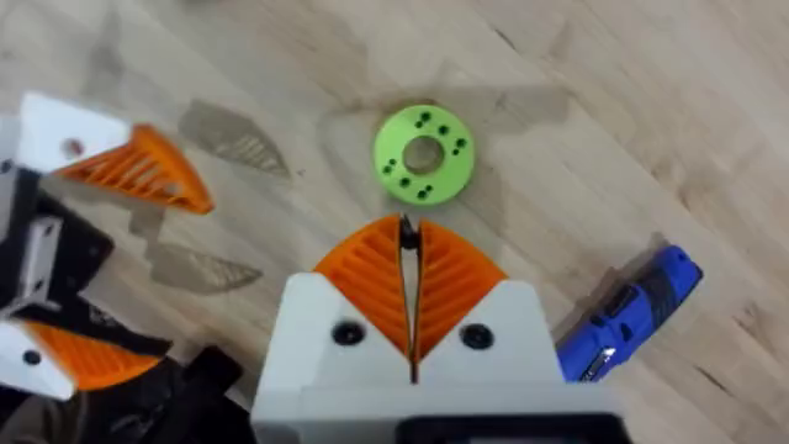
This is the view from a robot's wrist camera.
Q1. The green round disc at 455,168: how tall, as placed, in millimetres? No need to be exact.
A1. Roughly 21 millimeters

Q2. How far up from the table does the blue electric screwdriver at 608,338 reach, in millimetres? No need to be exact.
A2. Roughly 42 millimeters

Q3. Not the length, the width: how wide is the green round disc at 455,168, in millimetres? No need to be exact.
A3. Roughly 87 millimeters

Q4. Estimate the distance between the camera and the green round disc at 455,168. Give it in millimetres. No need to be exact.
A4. Roughly 396 millimeters

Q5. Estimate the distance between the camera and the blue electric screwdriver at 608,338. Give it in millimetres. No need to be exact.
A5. Roughly 418 millimeters

